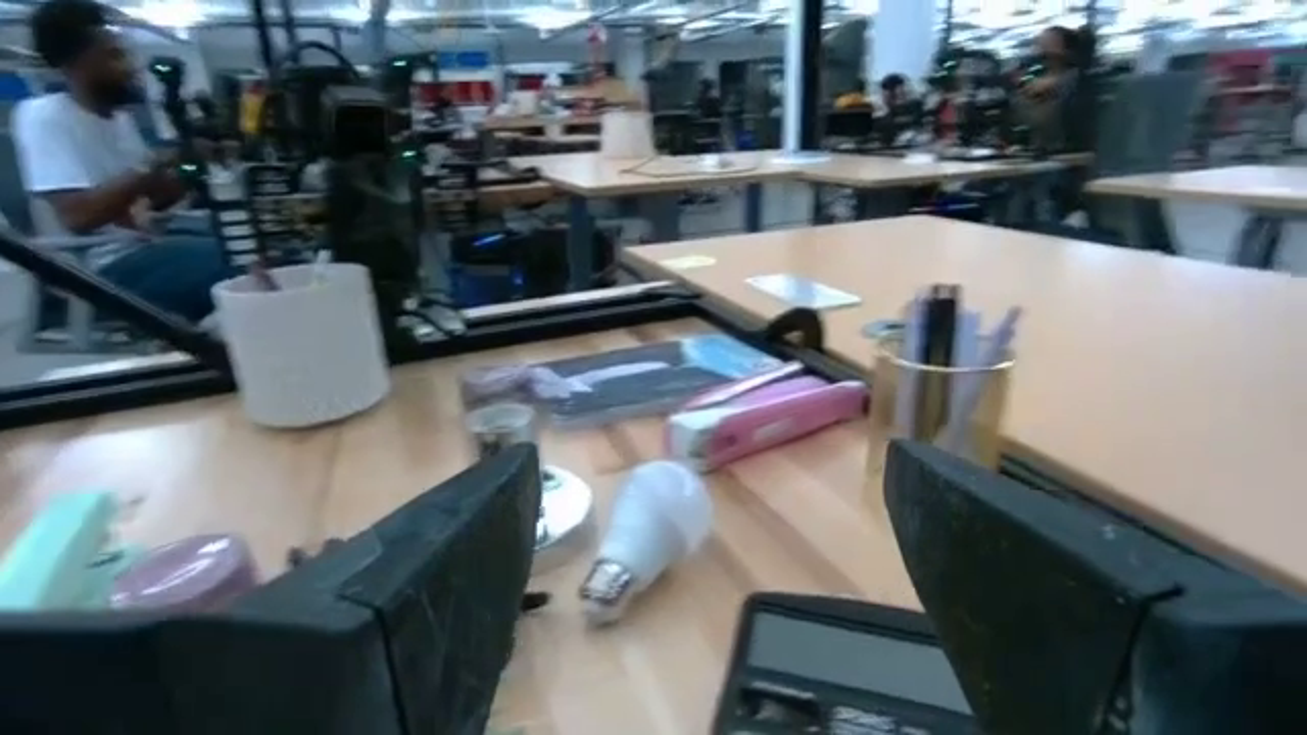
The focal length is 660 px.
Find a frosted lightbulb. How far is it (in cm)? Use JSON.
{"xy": [660, 523], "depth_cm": 33.9}
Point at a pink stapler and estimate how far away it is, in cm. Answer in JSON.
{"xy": [772, 407], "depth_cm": 47.8}
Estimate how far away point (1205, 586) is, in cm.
6.0
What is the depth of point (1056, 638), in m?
0.068
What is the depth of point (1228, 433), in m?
0.481
